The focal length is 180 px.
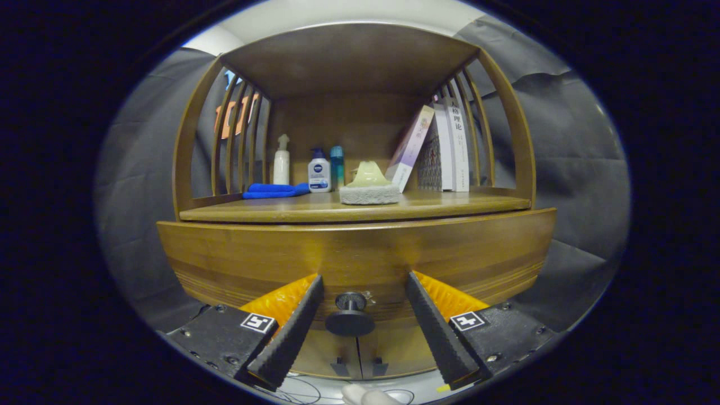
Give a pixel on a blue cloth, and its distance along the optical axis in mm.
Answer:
[275, 190], 371 mm

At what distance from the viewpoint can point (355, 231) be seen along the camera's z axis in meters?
0.144

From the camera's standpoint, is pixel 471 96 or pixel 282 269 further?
pixel 471 96

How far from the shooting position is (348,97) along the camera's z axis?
1.558 feet

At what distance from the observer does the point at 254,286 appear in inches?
5.71

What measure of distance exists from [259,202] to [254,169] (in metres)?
0.216

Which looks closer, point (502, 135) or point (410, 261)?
point (410, 261)

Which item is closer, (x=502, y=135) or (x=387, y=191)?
(x=387, y=191)

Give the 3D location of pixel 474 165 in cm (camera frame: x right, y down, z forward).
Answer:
(23.7, -9.8, 33.1)

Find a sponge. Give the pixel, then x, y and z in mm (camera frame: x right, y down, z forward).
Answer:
(368,188), at (4, -20, 193)

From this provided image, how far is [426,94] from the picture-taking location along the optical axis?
1.499 feet

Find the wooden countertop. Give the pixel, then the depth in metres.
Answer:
(315,213), 0.164 metres

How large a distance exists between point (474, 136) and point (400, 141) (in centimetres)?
22.2

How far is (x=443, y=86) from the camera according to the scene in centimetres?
36.8

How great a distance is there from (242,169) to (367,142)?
357 millimetres

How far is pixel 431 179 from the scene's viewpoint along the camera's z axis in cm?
42.5

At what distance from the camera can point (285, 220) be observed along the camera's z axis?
161 mm

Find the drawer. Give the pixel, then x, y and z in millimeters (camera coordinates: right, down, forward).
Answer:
(360, 256), at (-4, 50, 147)

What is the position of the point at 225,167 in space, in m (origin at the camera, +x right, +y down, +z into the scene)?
(-0.299, -0.092, 0.294)

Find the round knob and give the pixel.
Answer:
[349, 314]

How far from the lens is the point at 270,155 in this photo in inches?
19.40

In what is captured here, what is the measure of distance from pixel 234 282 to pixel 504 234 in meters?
0.306
